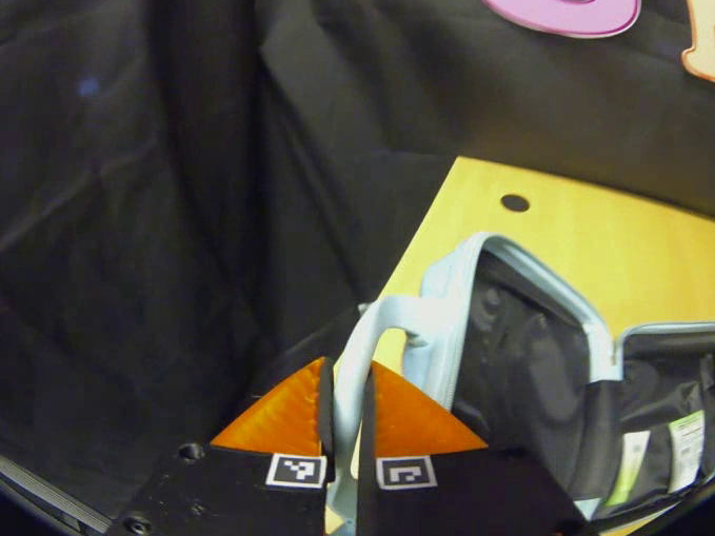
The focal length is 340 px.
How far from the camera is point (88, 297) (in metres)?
0.409

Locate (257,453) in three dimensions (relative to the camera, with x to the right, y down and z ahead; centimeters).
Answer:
(-2.6, 5.7, 7.5)

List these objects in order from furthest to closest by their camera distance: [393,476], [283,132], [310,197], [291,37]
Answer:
[310,197] → [283,132] → [291,37] → [393,476]

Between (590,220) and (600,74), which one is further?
(590,220)

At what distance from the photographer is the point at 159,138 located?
1.349 ft

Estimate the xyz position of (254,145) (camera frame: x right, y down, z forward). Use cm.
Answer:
(-20.4, -26.8, 59.8)

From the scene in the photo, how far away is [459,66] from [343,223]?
512 mm

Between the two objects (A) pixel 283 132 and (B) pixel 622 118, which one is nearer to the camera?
(B) pixel 622 118

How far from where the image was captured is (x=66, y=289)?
37.2 cm

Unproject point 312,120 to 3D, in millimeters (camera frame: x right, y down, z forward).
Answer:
(-97, -354, 648)

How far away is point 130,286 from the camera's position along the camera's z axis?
1.532ft

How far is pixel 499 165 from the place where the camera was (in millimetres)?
687

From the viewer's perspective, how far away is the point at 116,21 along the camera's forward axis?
0.242 meters

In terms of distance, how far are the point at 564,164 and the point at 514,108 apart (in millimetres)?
168

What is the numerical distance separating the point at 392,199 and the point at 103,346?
0.703 m

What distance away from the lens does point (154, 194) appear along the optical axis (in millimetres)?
448

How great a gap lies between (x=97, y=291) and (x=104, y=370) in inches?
6.86

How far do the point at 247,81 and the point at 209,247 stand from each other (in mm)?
363

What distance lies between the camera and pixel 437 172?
2.264 ft

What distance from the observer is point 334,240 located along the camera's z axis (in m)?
0.892

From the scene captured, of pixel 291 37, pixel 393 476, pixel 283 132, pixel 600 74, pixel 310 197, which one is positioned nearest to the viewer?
pixel 393 476

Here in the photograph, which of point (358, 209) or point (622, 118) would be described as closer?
point (622, 118)

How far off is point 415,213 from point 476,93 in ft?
1.160
